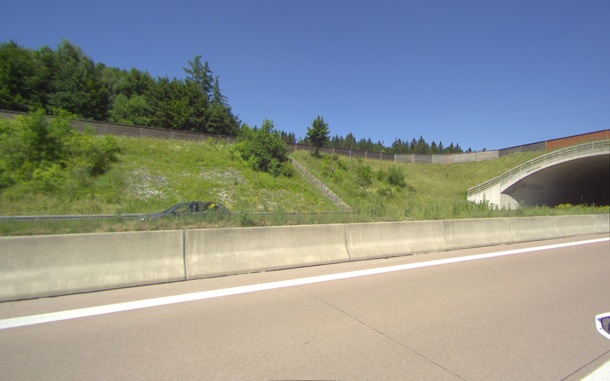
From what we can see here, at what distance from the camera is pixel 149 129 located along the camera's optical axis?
43.2 m

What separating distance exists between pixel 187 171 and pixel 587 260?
110 ft

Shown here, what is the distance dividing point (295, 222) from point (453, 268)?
3.39 m

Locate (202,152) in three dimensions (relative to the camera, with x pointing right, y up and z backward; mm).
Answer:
(-13237, 4911, -39421)

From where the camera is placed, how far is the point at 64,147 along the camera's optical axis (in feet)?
97.2

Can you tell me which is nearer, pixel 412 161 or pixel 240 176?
pixel 240 176

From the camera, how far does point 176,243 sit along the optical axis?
213 inches

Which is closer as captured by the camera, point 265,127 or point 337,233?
point 337,233

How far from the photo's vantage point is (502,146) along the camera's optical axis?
6107cm

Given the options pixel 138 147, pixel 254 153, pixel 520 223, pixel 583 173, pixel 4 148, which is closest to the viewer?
pixel 520 223

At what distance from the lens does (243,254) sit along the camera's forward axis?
5.99m

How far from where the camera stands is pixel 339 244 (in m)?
7.14

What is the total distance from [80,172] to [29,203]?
5.08 meters

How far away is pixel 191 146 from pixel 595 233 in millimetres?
38668

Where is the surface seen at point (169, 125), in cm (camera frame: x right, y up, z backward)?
(-2377, 1117, -5396)

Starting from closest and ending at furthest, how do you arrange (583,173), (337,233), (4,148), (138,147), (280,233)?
1. (280,233)
2. (337,233)
3. (4,148)
4. (138,147)
5. (583,173)

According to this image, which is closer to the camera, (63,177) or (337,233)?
(337,233)

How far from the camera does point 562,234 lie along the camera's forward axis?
12.5 meters

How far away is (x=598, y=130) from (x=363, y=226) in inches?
2410

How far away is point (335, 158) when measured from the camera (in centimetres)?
5011

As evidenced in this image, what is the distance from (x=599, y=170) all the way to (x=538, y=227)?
6911 cm

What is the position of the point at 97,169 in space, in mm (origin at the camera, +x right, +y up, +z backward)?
(-19390, 2125, -28945)

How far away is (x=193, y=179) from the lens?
32539 millimetres
